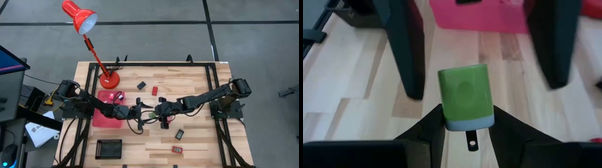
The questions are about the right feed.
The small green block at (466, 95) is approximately 2.5 centimeters in width.
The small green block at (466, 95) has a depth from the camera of 7.3 centimeters.
